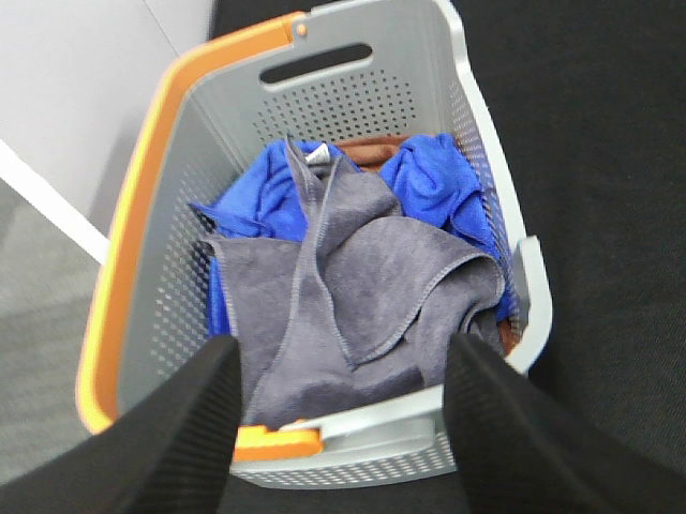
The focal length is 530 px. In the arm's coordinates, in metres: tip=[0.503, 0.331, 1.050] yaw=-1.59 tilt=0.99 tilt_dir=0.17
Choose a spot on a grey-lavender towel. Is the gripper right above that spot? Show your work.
Grey-lavender towel: pixel (364, 304)
Where the gripper would land: below the image
Error right in the image ≈ -0.039 m
Error up in the image ≈ 0.133 m
Image right, in the arm's axes = (cos(yaw), sin(yaw)) = (cos(-1.59), sin(-1.59)) = (-0.019, -1.000)
Image up, in the arm's axes = (-sin(yaw), cos(yaw)) = (1.000, -0.019)
Move = error right * image right + error up * image up = -0.039 * (-0.019, -1.000) + 0.133 * (1.000, -0.019) = (0.134, 0.036) m
Goal = tip + move = (0.503, 0.331) + (0.134, 0.036) = (0.637, 0.367) m
Length of the move = sqrt(0.134^2 + 0.036^2) = 0.139 m
Lined up (within 0.02 m)? 0.139 >= 0.02, so no
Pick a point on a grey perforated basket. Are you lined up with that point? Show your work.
Grey perforated basket: pixel (488, 161)
Where the gripper would land: below the image
Error right in the image ≈ 0.060 m
Error up in the image ≈ 0.204 m
Image right, in the arm's axes = (cos(yaw), sin(yaw)) = (cos(-1.59), sin(-1.59)) = (-0.019, -1.000)
Image up, in the arm's axes = (-sin(yaw), cos(yaw)) = (1.000, -0.019)
Move = error right * image right + error up * image up = 0.060 * (-0.019, -1.000) + 0.204 * (1.000, -0.019) = (0.203, -0.064) m
Goal = tip + move = (0.503, 0.331) + (0.203, -0.064) = (0.706, 0.267) m
Length of the move = sqrt(0.203^2 + (-0.064)^2) = 0.213 m
Lined up (within 0.02 m)? 0.213 >= 0.02, so no
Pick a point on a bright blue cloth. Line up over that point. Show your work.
Bright blue cloth: pixel (268, 197)
Where the gripper would land: below the image
Error right in the image ≈ -0.135 m
Error up in the image ≈ 0.270 m
Image right, in the arm's axes = (cos(yaw), sin(yaw)) = (cos(-1.59), sin(-1.59)) = (-0.019, -1.000)
Image up, in the arm's axes = (-sin(yaw), cos(yaw)) = (1.000, -0.019)
Move = error right * image right + error up * image up = -0.135 * (-0.019, -1.000) + 0.270 * (1.000, -0.019) = (0.273, 0.130) m
Goal = tip + move = (0.503, 0.331) + (0.273, 0.130) = (0.776, 0.461) m
Length of the move = sqrt(0.273^2 + 0.130^2) = 0.302 m
Lined up to begin with (within 0.02 m)? 0.302 >= 0.02, so no
